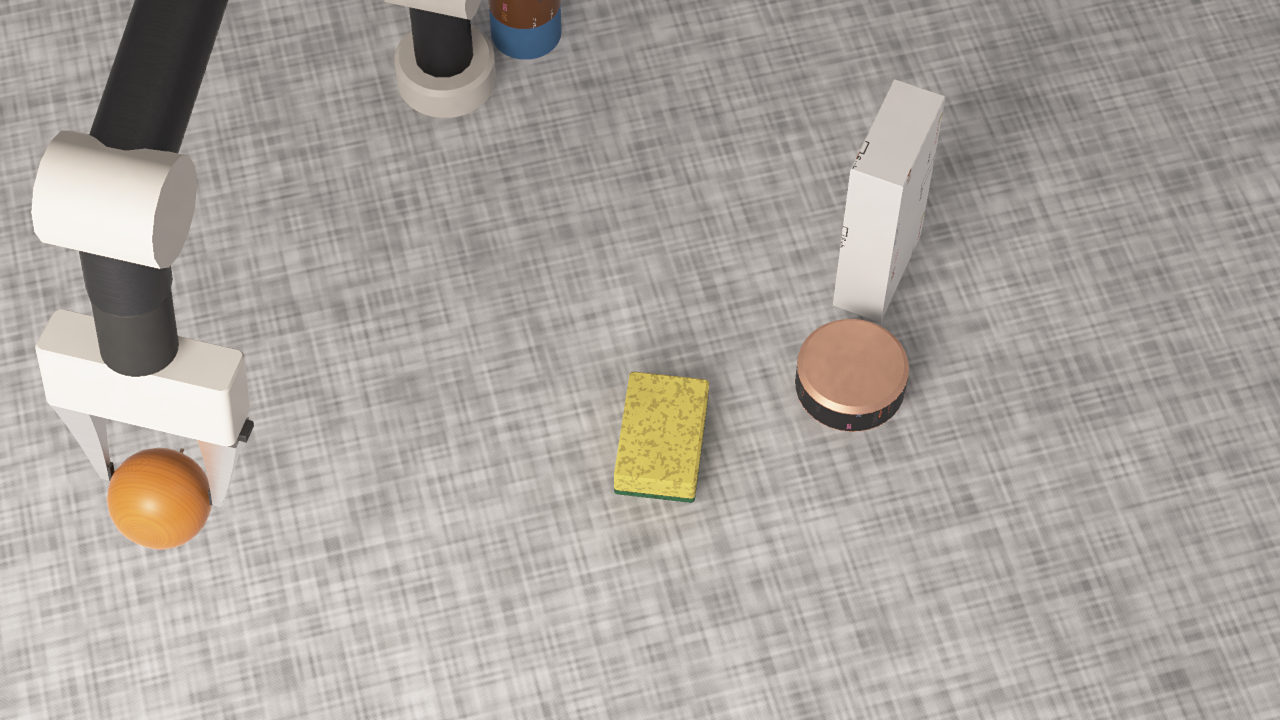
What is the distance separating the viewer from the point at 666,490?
178.7 centimetres

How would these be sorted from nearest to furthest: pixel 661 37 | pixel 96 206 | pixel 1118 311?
pixel 96 206 → pixel 1118 311 → pixel 661 37

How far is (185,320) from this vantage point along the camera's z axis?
74.15 inches

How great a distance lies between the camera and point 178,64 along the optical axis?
130.5 cm

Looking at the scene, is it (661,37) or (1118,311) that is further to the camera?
(661,37)

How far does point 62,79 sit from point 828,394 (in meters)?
0.71

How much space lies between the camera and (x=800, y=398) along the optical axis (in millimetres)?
1837

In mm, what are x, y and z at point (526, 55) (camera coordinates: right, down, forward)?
(-95, -256, 2017)

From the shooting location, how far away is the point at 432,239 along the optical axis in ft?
6.32

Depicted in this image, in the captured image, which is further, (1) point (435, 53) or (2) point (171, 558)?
(1) point (435, 53)

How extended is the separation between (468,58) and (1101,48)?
0.53 m

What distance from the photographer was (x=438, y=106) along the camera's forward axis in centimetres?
197.2

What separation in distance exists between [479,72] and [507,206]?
0.386ft

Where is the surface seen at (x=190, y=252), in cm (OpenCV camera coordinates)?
(-35.9, -8.6, 191.7)

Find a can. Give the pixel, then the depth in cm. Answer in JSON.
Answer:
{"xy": [851, 375], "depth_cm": 181.8}

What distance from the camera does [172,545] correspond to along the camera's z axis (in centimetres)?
149.7

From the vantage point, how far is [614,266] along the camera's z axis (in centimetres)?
191.2

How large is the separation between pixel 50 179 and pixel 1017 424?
2.744ft

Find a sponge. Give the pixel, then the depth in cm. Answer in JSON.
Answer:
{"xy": [661, 437], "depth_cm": 179.7}
